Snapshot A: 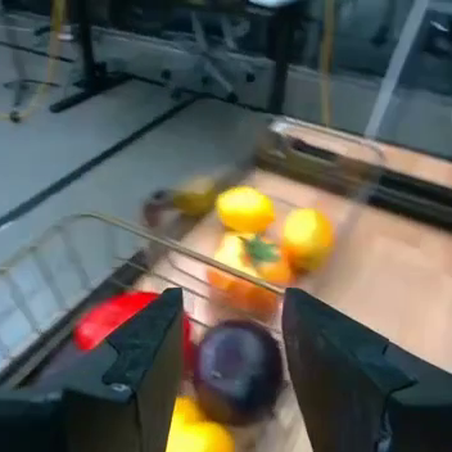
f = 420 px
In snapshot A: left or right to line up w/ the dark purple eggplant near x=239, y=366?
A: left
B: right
B
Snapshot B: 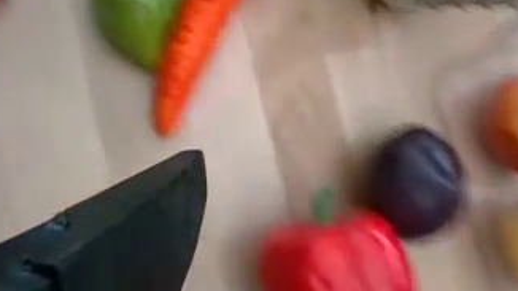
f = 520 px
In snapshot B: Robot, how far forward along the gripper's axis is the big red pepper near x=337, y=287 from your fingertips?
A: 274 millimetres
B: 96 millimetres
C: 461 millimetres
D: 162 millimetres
B
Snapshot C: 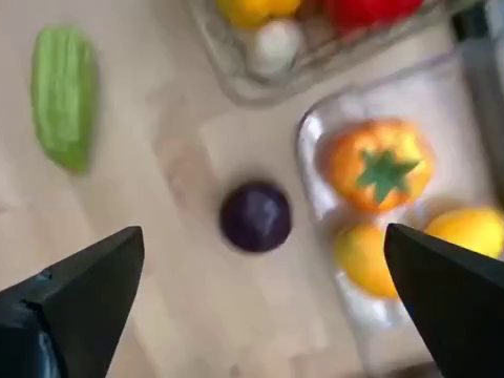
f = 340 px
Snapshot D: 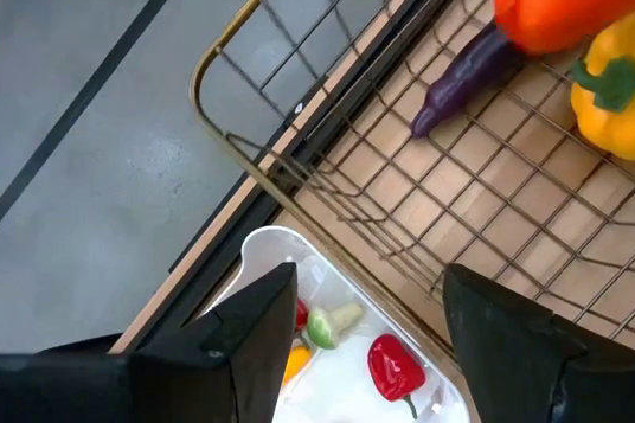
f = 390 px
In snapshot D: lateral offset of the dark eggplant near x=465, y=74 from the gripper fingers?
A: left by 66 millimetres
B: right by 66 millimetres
B
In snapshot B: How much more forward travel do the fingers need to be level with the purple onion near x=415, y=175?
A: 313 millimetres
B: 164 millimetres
B
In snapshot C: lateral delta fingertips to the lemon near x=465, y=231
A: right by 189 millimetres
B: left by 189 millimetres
A
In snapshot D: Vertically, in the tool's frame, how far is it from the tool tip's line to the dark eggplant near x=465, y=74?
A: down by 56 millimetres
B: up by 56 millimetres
B
